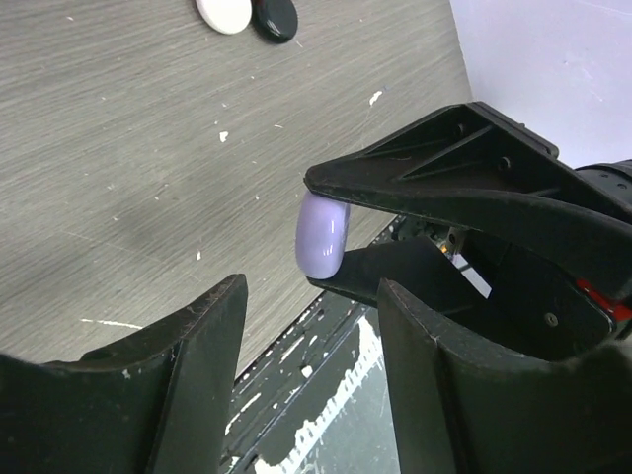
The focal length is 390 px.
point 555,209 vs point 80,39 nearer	Point 555,209
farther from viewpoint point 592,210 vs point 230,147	Point 230,147
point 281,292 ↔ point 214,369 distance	28.3 cm
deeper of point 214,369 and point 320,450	Point 320,450
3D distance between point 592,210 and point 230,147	28.6 cm
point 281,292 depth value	38.5 cm
